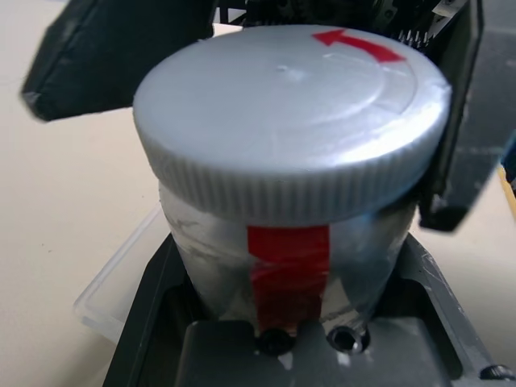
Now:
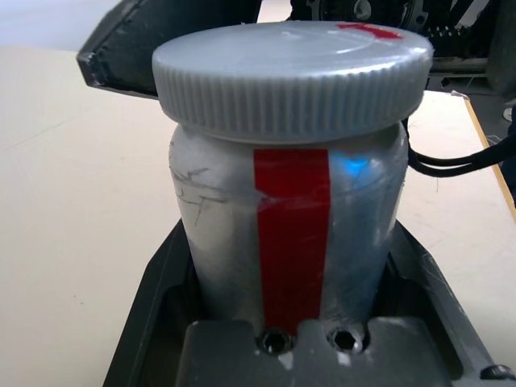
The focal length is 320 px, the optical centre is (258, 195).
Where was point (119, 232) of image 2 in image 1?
[98, 184]
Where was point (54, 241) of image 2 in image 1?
[27, 192]
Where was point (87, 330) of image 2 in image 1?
[63, 281]
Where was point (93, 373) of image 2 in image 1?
[69, 324]
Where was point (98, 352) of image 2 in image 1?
[75, 304]
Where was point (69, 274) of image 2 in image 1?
[44, 226]
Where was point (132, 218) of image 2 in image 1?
[112, 171]
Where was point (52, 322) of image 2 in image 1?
[26, 274]
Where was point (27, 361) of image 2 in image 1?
out of view
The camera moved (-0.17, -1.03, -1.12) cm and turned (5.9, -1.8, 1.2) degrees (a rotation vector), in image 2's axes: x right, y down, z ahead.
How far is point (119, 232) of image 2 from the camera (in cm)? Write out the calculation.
Match in image 1: (98, 184)
Lens distortion: small
Corrected for the turn = (98, 184) rotated by (-5.9, 1.8, -1.2) degrees = (110, 220)
Shift in y = 220 − 232 = -12 px
Pixels from centre = 220 − 195 = 25 px
Depth = (focal length × move down − pixels from centre × move ahead) ÷ shift = (320 × (-1.03) − 25 × (-1.12)) ÷ (-12) = (-329.6 − (-28)) ÷ (-12) = -301.6 ÷ (-12) = 25.1 cm
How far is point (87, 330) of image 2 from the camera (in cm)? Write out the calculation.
Match in image 1: (63, 281)
Lens distortion: small
Corrected for the turn = (63, 281) rotated by (-5.9, 1.8, -1.2) degrees = (72, 320)
Shift in x = 72 − 87 = -15 px
Pixels from centre = 72 − 258 = -186 px
Depth = (focal length × move right − pixels from centre × move ahead) ÷ shift = (320 × (-0.17) − (-186) × (-1.12)) ÷ (-15) = (-54.4 − 208.32) ÷ (-15) = -262.72 ÷ (-15) = 17.5 cm
